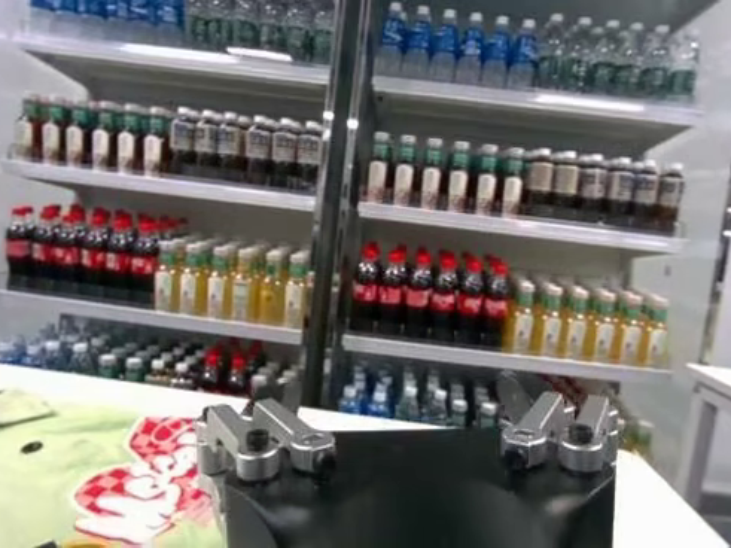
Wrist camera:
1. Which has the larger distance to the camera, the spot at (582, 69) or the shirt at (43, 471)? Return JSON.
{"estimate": "spot at (582, 69)"}
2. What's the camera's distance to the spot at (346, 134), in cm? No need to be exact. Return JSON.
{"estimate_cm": 122}
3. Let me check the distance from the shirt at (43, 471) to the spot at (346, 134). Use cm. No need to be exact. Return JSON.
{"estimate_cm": 99}
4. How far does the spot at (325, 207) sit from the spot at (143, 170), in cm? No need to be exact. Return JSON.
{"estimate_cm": 57}
